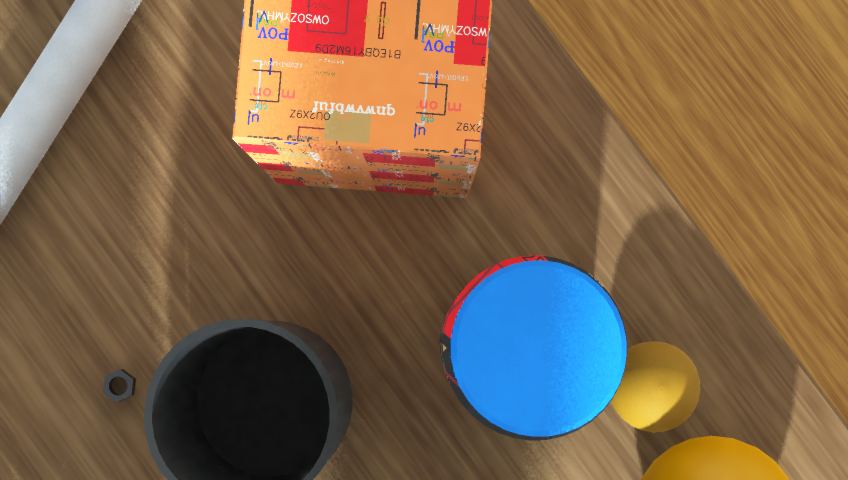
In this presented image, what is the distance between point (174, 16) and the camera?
0.67 meters

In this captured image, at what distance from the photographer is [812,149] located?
131.0cm

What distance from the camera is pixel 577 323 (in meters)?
0.51

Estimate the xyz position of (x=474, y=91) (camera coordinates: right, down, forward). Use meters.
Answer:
(0.018, -0.052, 0.507)

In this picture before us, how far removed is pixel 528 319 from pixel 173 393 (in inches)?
6.33

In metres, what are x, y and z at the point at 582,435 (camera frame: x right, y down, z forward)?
(0.072, 0.088, 0.655)

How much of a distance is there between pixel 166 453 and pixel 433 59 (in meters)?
0.18

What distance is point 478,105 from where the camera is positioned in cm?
50.7

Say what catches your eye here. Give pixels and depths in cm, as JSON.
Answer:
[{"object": "ball", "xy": [657, 387], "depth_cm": 61.7}, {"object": "nut", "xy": [110, 380], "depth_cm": 65.0}]

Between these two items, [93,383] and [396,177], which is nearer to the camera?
[396,177]

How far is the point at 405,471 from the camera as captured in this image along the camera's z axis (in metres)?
0.65

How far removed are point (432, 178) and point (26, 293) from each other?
0.20m

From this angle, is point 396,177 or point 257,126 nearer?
point 257,126

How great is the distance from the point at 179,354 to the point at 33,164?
147 mm

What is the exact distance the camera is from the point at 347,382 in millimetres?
634

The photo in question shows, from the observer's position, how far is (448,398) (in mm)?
656

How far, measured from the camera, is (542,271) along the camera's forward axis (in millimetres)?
513

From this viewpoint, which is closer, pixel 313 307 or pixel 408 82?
pixel 408 82
